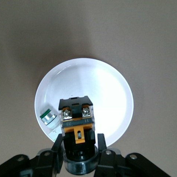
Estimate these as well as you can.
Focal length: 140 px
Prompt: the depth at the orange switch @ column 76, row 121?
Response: Roughly 0.119 meters.

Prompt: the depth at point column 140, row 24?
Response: Roughly 0.253 meters.

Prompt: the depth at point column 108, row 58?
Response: Roughly 0.266 meters.

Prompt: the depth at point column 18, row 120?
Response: Roughly 0.292 meters.

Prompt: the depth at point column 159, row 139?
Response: Roughly 0.302 meters.

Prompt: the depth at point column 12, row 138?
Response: Roughly 0.300 meters.

